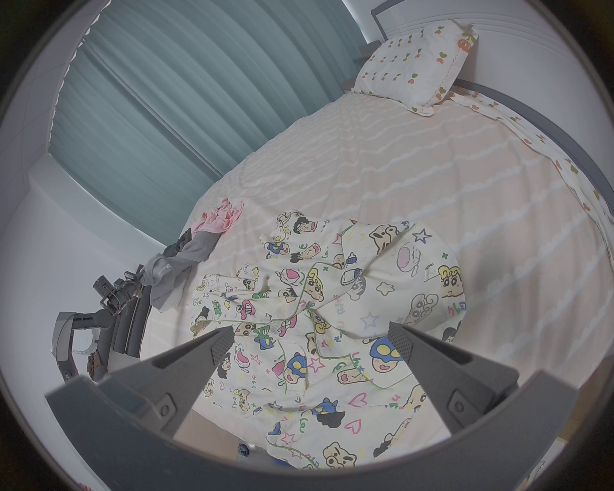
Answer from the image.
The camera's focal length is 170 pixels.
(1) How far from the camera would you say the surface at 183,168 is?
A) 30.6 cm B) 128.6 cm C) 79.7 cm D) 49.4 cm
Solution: B
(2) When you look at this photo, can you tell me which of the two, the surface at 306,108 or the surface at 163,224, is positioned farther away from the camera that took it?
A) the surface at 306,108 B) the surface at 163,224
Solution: B
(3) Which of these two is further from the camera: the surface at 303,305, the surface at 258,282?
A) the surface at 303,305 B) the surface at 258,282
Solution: B
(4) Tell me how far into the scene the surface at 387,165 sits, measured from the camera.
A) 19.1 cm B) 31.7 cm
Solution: B
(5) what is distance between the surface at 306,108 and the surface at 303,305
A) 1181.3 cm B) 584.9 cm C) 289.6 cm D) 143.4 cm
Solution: D
